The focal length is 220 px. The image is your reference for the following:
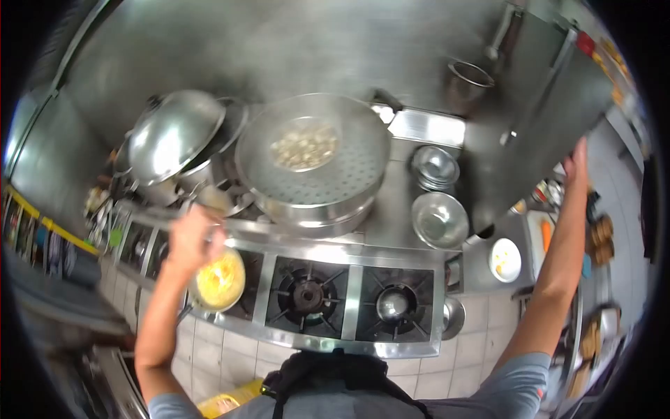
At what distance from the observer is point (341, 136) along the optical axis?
60.9 centimetres

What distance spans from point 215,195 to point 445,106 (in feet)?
2.741

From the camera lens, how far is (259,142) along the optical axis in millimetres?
581

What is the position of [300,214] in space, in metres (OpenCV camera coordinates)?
(-0.090, 0.018, 0.635)

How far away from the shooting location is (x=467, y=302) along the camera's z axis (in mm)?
1215

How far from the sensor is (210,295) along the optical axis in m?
0.724

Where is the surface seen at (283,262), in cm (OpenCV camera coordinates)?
(-19.0, 22.1, 84.2)

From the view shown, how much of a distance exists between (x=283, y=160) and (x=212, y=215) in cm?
30.3

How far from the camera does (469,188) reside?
0.700 meters

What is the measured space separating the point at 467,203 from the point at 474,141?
23.9 centimetres

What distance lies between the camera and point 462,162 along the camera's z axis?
0.712 meters

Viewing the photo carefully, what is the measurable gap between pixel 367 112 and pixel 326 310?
2.314 feet

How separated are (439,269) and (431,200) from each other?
31.2 centimetres

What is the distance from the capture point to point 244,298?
0.775 meters

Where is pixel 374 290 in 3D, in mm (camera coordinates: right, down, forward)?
(168, 312, 770)

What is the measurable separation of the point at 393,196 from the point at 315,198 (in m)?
0.363

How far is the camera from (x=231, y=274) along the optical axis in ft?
2.480

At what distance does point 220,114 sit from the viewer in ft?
1.829
